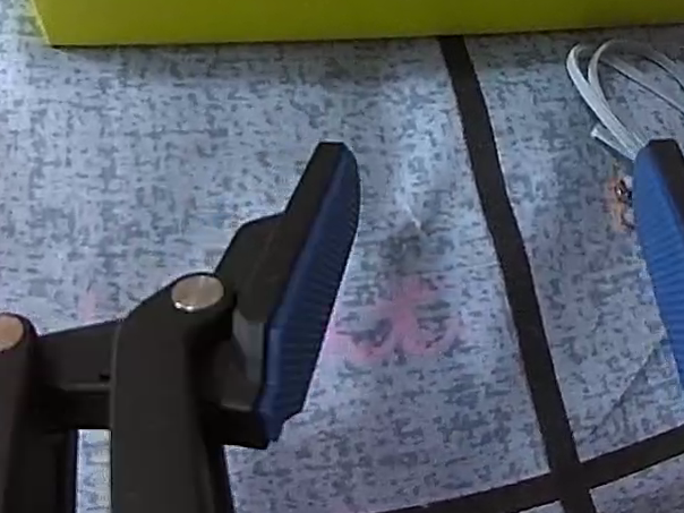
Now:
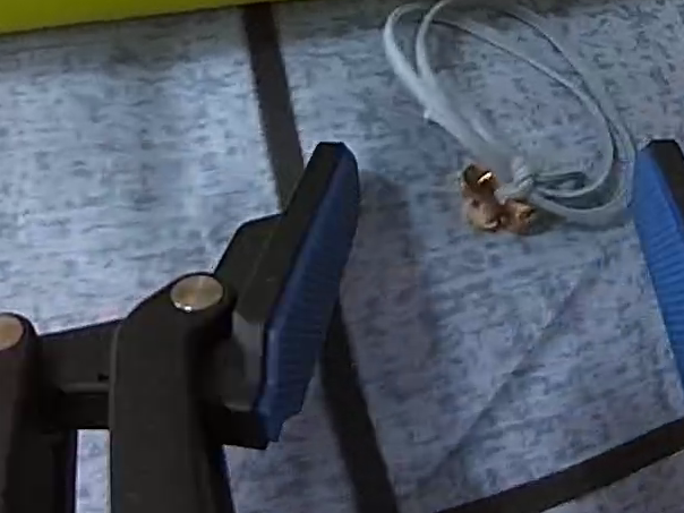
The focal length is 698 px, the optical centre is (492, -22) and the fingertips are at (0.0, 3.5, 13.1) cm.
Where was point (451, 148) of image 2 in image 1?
[610, 163]
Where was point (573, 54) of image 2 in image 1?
out of view
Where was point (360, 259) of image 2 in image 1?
[546, 248]
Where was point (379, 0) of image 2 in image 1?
[551, 40]
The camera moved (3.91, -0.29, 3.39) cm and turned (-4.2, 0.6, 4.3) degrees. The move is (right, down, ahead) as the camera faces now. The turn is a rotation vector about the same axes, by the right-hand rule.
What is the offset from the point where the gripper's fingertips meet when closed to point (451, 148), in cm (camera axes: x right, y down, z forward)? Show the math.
Match in image 1: (610, 163)
Lens distortion: small
Without the rotation = (610, 163) rotated by (4.2, -0.6, -4.3) degrees = (612, 100)
Parallax in x = 612 - 451 = 161 px
Pixels from centre = 612 - 492 = 120 px
Depth = (focal length * move right - pixels from centre * move ahead) / parallax = (698 * 3.91 - 120 * 3.39) / 161 = (2729.18 - 406.8) / 161 = 2322.38 / 161 = 14.4 cm
Right of the camera = (x - centre x) * depth / focal length = (451 - 492) * 14.4 / 698 = -0.8 cm
Down from the camera = (y - centre y) * depth / focal length = (148 - (-22)) * 14.4 / 698 = 3.5 cm
From the fingertips = (right, down, depth) - fingertips = (-0.8, 3.5, 14.4) - (0.0, 3.5, 13.1) = (-0.8, 0.0, 1.3) cm
Between the fingers? maybe
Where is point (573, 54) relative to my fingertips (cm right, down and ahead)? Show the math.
Match in image 1: out of view, so can't triangulate
Estimated depth ≈ 16.0 cm
Right of the camera = (x - centre x) * depth / focal length = (573 - 492) * 16.0 / 698 = 1.9 cm
Down from the camera = (y - centre y) * depth / focal length = (54 - (-22)) * 16.0 / 698 = 1.7 cm
From the fingertips = (right, down, depth) - fingertips = (1.9, 1.7, 16.0) - (0.0, 3.5, 13.1) = (1.9, -1.8, 2.9) cm
Between the fingers? no
